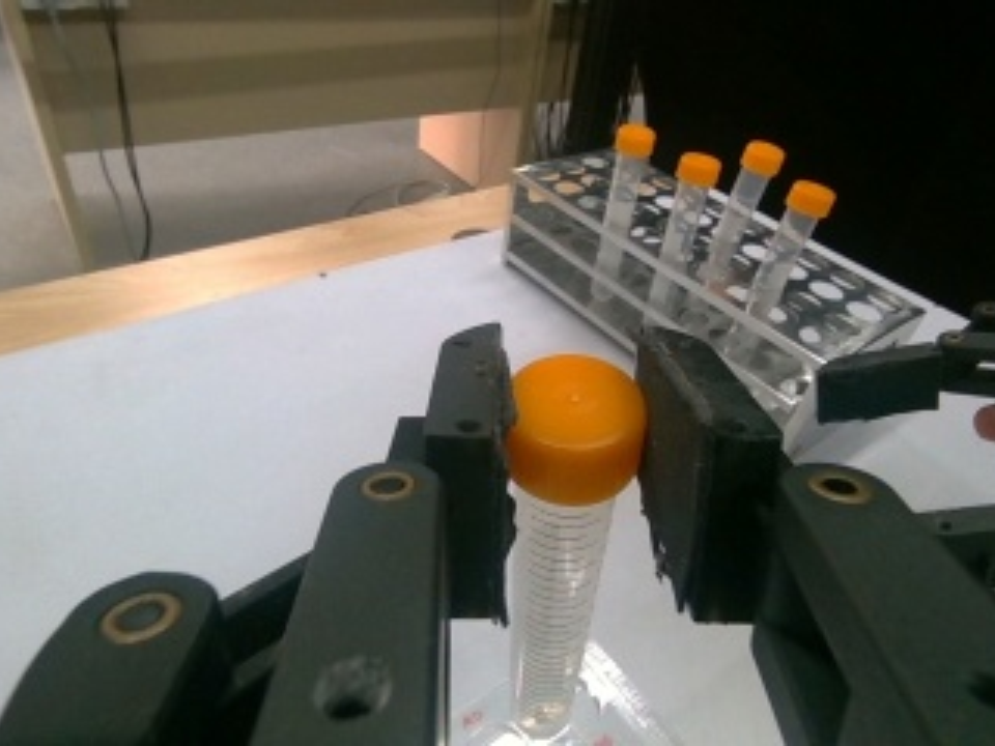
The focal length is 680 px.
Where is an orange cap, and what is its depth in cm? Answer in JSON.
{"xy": [576, 433], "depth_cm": 9.0}
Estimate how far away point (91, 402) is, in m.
0.347
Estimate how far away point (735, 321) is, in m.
0.360
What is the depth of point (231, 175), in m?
2.106
